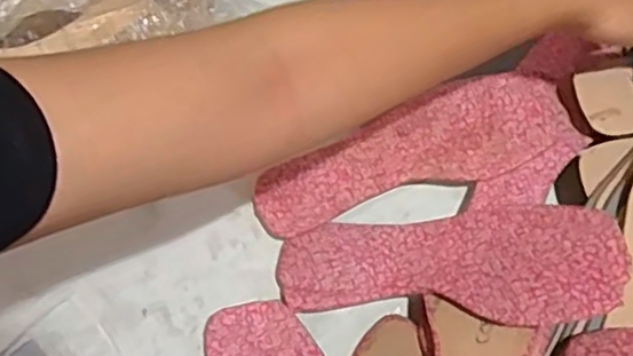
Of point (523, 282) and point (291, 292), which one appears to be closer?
point (523, 282)

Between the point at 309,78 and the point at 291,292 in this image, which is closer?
the point at 309,78

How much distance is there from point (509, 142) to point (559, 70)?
0.084 meters

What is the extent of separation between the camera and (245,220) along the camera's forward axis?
1.940 ft

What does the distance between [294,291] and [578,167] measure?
22.8cm

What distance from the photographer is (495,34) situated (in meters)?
0.426

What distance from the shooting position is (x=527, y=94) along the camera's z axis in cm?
57.0

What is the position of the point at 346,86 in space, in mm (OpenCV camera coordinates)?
(15, -47, 383)

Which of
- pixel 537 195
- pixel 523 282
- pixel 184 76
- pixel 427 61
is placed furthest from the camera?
pixel 537 195

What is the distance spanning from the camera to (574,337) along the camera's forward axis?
0.482 metres

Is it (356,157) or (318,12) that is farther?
(356,157)

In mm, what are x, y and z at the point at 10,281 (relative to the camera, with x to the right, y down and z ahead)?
(-226, 76, 567)

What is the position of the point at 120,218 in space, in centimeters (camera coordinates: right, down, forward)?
(-14.8, 3.0, 57.6)

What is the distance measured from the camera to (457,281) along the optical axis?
51.1 cm

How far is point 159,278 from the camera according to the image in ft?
1.900

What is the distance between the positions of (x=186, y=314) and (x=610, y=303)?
30.4 centimetres

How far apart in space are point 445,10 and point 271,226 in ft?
0.775

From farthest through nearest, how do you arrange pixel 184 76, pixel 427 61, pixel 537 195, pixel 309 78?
pixel 537 195, pixel 427 61, pixel 309 78, pixel 184 76

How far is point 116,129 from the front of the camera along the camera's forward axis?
284mm

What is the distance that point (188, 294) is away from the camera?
57.5 cm

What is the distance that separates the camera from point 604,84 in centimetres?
54.6

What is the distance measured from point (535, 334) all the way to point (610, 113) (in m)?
0.177

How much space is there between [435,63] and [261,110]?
0.118m
